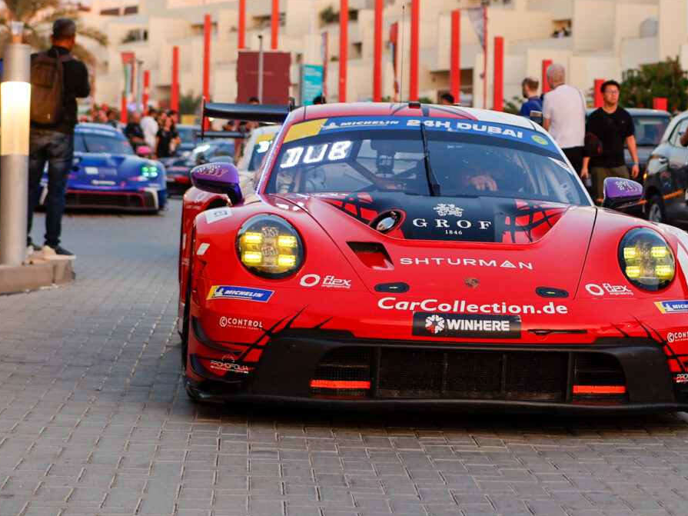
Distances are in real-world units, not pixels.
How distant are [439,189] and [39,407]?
2.02 metres

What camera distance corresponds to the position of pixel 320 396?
15.5 ft

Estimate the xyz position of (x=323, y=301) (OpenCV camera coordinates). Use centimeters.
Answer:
(-8, 16, 468)

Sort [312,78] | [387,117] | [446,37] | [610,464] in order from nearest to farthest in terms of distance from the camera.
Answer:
[610,464] → [387,117] → [312,78] → [446,37]

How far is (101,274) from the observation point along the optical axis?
11283 mm

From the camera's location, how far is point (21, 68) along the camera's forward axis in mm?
10030

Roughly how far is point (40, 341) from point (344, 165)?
91.6 inches

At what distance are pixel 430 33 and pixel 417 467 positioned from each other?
75.7 meters

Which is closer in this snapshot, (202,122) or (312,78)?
(202,122)

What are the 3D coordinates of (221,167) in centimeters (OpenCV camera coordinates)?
(-57, -42, 572)

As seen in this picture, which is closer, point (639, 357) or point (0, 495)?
point (0, 495)

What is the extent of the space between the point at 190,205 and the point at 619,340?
119 inches

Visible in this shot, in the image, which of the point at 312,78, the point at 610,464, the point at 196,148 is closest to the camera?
the point at 610,464

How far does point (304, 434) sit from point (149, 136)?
24845mm

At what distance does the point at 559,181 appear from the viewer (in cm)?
599

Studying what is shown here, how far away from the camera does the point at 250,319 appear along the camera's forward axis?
4.70 meters

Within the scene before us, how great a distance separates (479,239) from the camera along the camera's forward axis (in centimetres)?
505

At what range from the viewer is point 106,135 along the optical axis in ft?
67.2

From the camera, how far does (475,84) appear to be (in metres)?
68.7

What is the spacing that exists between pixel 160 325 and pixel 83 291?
2.03 metres

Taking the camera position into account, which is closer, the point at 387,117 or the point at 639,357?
the point at 639,357

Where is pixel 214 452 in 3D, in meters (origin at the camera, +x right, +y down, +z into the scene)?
(-0.47, 0.70, 4.43)

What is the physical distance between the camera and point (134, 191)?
19554 mm
